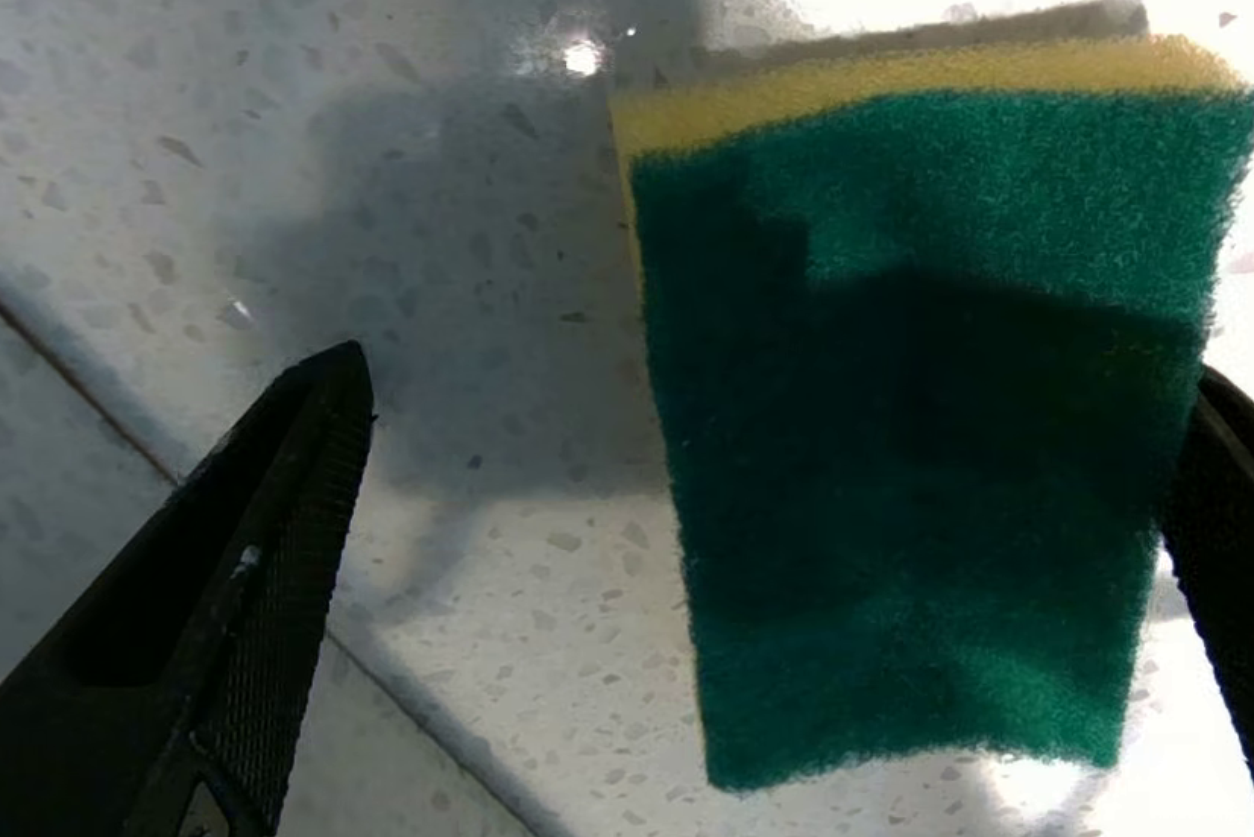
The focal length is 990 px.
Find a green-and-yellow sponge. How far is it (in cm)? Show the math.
Position in the image: (928, 430)
Endpoints: (665, 443), (1201, 371)
Size in the image = √((1201 − 665)² + (443 − 371)²) = 541 px
Real size ≈ 5.7 cm
Distance = focal length × real size / size in the image = 990 × 5.7 / 541 = 10.4 cm
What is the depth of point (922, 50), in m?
0.10
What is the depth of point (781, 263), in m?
0.10
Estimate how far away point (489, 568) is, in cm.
13.8
